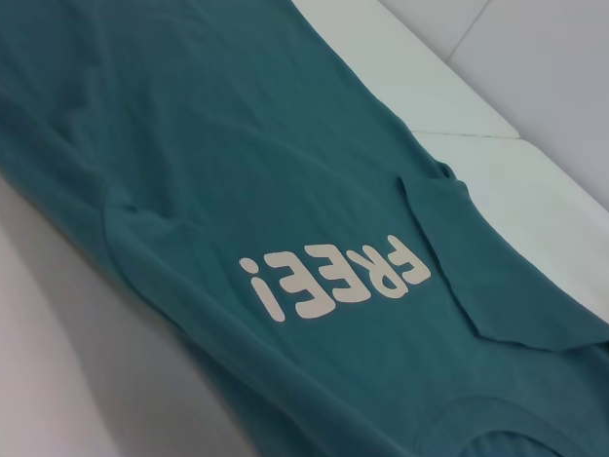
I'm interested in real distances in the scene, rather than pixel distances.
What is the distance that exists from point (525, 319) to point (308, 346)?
0.764 ft

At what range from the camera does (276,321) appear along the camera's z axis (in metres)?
0.352

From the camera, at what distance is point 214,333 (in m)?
0.294

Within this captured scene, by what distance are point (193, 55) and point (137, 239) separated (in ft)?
0.912

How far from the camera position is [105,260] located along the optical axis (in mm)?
317

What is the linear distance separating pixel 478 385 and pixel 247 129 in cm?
27.3

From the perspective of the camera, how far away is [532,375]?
44.4 cm

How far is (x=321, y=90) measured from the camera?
0.650 metres

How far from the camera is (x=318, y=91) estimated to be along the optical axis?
64.3 cm

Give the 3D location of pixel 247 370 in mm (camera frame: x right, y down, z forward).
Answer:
(-27, 69, 286)

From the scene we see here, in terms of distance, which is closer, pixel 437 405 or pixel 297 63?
pixel 437 405

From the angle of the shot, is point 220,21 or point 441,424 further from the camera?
point 220,21

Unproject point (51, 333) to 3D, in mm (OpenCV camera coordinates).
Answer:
(-119, 50, 280)

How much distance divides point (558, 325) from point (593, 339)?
3.0 centimetres

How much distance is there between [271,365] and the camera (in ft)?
0.932

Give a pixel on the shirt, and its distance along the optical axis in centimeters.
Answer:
(234, 168), 45.3 centimeters

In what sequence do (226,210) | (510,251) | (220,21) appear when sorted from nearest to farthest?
1. (226,210)
2. (510,251)
3. (220,21)

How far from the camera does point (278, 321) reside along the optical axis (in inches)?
13.88
